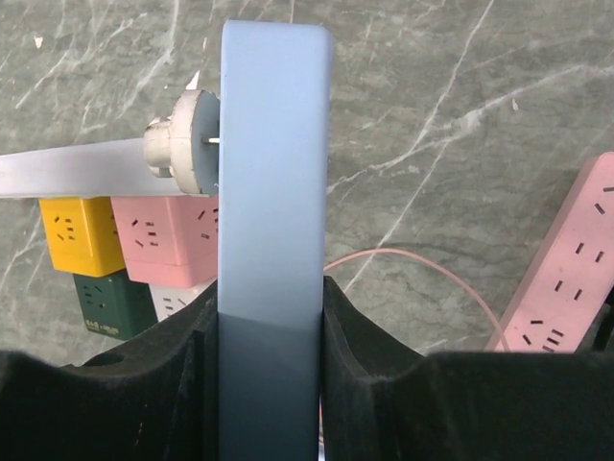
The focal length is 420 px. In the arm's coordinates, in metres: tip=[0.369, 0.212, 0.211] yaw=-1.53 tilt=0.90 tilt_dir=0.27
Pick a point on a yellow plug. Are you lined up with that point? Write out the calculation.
Yellow plug: at (77, 218)
Going straight down, the gripper lands at: (353, 251)
Gap right in the picture ≈ -0.180 m
Gap up in the picture ≈ 0.025 m
Picture right, in the arm's axes = (cos(yaw), sin(yaw)) = (cos(-1.53), sin(-1.53)) = (0.041, -0.999)
Picture up, in the arm's axes = (-sin(yaw), cos(yaw)) = (0.999, 0.041)
Move = gap right × picture right + gap up × picture up = -0.180 × (0.041, -0.999) + 0.025 × (0.999, 0.041) = (0.018, 0.181) m
Goal = tip + move = (0.369, 0.212) + (0.018, 0.181) = (0.387, 0.393) m
Distance to move = √(0.018² + 0.181²) = 0.182 m
Lined up (within 0.02 m)? 0.182 ≥ 0.02, so no
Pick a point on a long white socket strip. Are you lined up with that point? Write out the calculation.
Long white socket strip: at (277, 55)
Going straight down, the gripper lands at: (353, 251)
Gap right in the picture ≈ 0.015 m (measured parallel to the ground, though from here the point appears left of the landing spot)
Gap up in the picture ≈ 0.060 m
Picture right, in the arm's axes = (cos(yaw), sin(yaw)) = (cos(-1.53), sin(-1.53)) = (0.041, -0.999)
Picture up, in the arm's axes = (-sin(yaw), cos(yaw)) = (0.999, 0.041)
Move = gap right × picture right + gap up × picture up = 0.015 × (0.041, -0.999) + 0.060 × (0.999, 0.041) = (0.061, -0.013) m
Goal = tip + move = (0.369, 0.212) + (0.061, -0.013) = (0.430, 0.199) m
Distance to move = √(0.061² + (-0.013)²) = 0.062 m
Lined up (within 0.02 m)? 0.062 ≥ 0.02, so no
